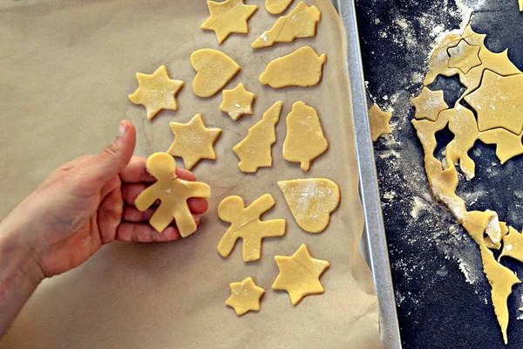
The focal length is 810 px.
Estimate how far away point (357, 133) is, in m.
0.81
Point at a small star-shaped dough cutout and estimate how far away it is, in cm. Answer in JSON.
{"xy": [300, 274], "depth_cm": 78.3}
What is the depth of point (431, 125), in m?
0.86
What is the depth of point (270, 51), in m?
0.84
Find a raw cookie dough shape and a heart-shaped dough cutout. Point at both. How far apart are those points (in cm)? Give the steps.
Raw cookie dough shape: pixel (170, 195), depth ≈ 79.8 cm
Heart-shaped dough cutout: pixel (311, 201), depth ≈ 79.7 cm
Offset in the image plane ≈ 13.9 cm
Depth offset = 79.8 - 79.7 = 0.1 cm
Straight-line distance = √(offset in the image plane² + depth offset²) = √(13.9² + 0.1²) = 13.9 cm
